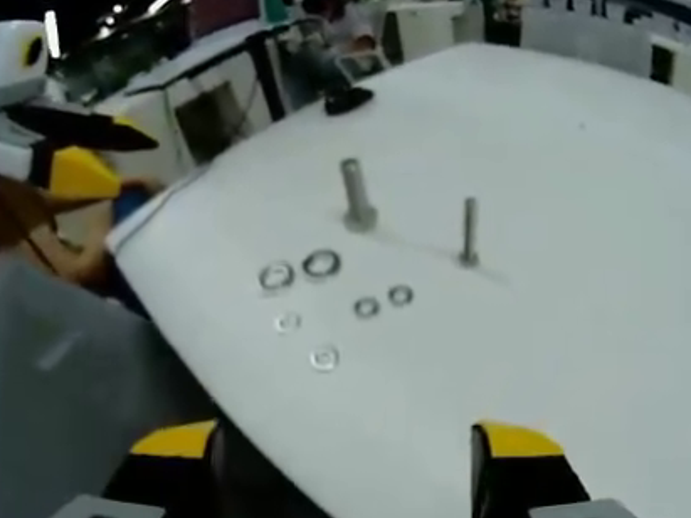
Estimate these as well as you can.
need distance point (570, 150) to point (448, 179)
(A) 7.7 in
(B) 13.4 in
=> (A) 7.7 in
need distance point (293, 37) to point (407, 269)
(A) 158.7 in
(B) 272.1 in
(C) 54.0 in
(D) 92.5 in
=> (D) 92.5 in
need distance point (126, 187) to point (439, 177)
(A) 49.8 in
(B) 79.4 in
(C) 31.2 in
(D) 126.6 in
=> (C) 31.2 in
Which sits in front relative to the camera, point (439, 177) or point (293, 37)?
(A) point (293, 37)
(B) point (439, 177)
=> (B) point (439, 177)
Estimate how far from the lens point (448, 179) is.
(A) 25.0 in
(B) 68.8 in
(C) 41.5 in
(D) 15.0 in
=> (D) 15.0 in
